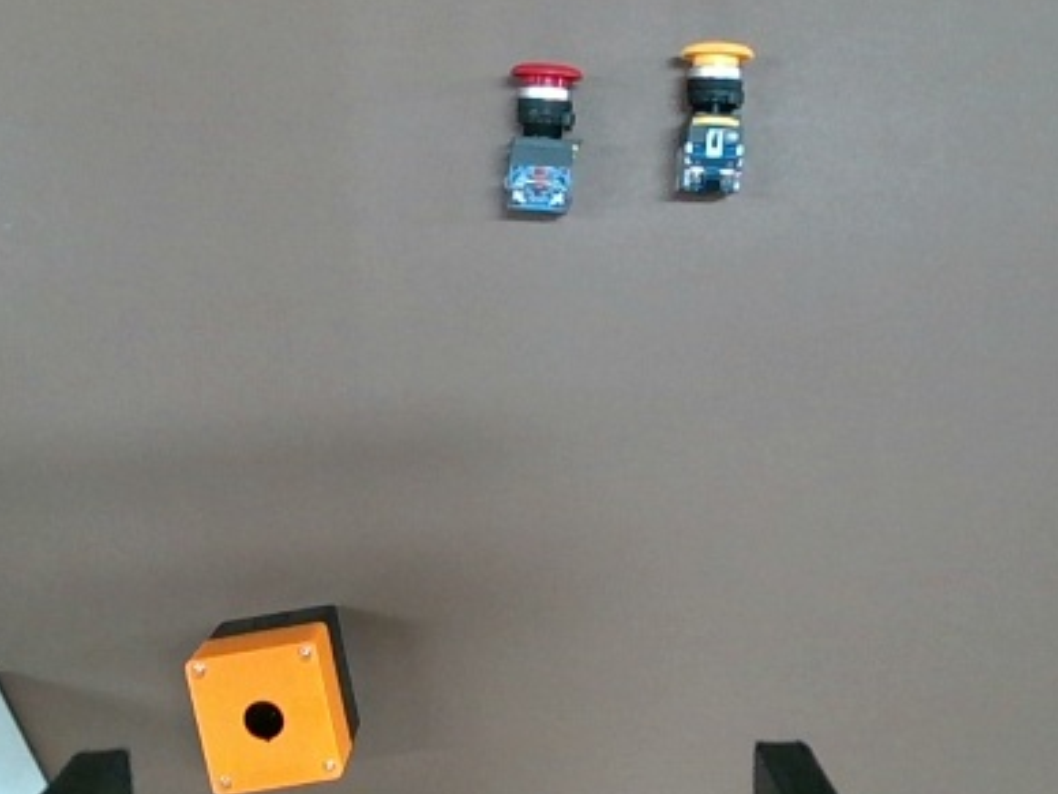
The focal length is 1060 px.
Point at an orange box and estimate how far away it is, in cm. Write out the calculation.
Position in the image: (274, 702)
Endpoints: (197, 717), (349, 687)
Size in pixels = √((349 − 197)² + (717 − 687)²) = 155 px
Actual size ≈ 8.2 cm
Distance = focal length × actual size ÷ size in pixels = 1060 × 8.2 ÷ 155 = 56.1 cm
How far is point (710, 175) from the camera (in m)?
0.557
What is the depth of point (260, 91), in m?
0.586
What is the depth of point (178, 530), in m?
0.616
